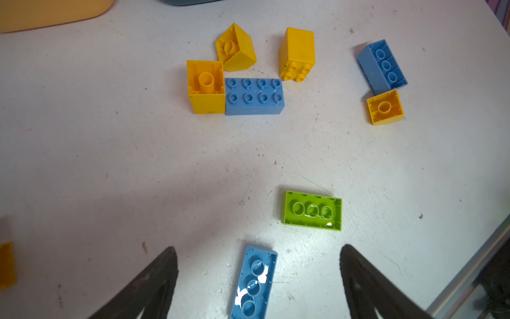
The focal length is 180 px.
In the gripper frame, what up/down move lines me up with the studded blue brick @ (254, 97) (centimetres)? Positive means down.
-5.6

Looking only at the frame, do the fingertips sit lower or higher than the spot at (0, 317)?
Higher.

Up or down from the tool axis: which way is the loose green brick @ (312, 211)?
down

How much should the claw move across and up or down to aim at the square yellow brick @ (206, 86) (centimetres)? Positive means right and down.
-4.3, -6.8

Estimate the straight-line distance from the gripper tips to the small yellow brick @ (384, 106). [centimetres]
23.6

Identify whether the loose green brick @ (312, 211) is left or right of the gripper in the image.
right

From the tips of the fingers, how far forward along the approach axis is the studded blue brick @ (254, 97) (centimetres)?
13.4

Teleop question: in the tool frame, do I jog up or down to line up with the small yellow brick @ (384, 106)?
up

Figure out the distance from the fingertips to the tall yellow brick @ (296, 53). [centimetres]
19.1

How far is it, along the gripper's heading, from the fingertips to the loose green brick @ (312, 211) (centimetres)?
8.5

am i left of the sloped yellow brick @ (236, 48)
No.

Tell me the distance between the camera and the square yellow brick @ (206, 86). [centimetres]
16.0

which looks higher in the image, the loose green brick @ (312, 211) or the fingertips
The loose green brick @ (312, 211).

